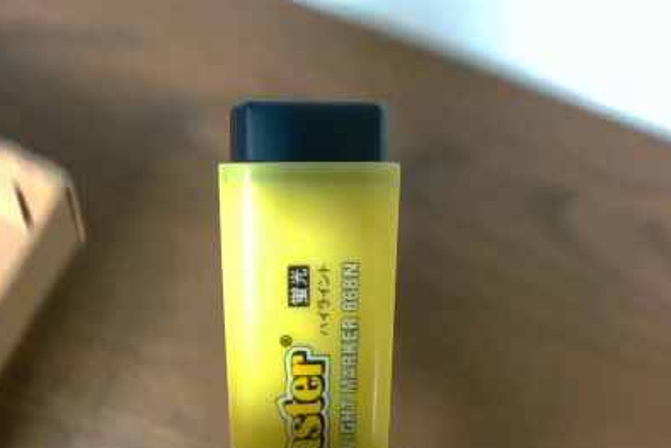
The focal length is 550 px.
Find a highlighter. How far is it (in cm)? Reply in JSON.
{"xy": [309, 176], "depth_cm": 7.3}
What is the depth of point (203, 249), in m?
0.29
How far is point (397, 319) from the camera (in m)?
0.30
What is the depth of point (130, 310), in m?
0.28
